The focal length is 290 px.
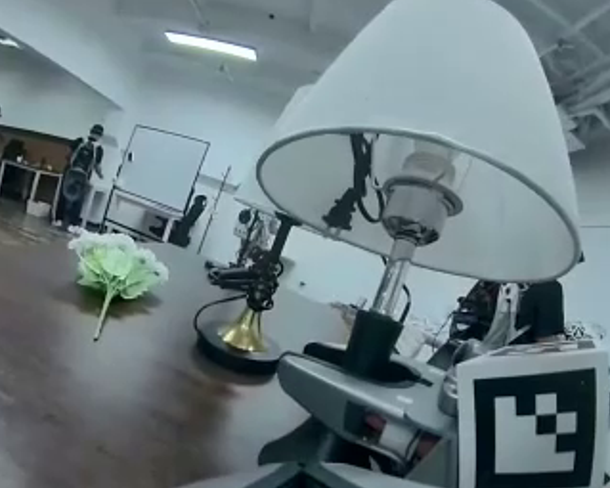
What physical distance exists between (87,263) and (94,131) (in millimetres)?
4881

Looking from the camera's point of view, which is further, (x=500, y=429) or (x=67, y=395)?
(x=67, y=395)

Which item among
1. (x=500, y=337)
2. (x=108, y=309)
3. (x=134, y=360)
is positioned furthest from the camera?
(x=500, y=337)

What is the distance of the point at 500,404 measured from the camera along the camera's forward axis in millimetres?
88

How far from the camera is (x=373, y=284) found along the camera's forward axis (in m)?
4.001

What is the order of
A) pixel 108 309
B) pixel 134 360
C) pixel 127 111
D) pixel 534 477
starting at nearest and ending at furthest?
pixel 534 477 < pixel 134 360 < pixel 108 309 < pixel 127 111

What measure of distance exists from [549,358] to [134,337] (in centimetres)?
39.3

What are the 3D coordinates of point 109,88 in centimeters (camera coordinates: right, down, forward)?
(-275.0, -241.6, 371.2)

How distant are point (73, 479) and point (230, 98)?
4.647 m

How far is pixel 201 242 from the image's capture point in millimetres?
3991

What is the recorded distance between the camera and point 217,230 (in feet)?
13.142

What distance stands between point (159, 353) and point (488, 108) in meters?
0.368

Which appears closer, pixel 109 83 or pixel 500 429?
pixel 500 429

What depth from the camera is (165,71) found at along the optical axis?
411.8 centimetres

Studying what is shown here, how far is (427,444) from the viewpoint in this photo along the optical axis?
114mm

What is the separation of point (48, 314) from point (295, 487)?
0.372 m

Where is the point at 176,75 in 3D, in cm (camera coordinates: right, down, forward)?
(-186.9, -263.7, 410.7)

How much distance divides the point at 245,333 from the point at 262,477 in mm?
310

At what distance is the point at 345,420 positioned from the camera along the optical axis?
5.41 inches

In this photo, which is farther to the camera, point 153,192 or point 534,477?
point 153,192

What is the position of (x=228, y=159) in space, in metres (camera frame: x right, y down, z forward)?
(-1.047, -1.201, 4.049)

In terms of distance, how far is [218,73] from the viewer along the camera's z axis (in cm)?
405.8

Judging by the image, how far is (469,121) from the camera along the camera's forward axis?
0.106 metres
